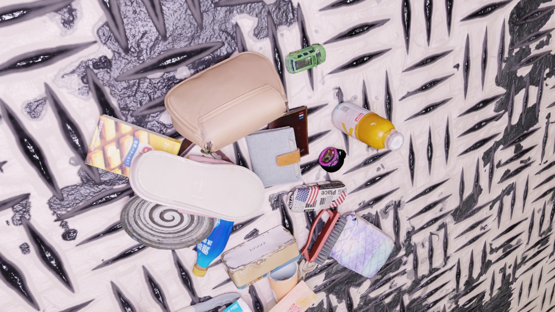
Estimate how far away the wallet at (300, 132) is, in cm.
86.6
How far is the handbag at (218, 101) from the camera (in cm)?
70.6
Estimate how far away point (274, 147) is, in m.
0.821
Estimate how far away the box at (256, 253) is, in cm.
91.5
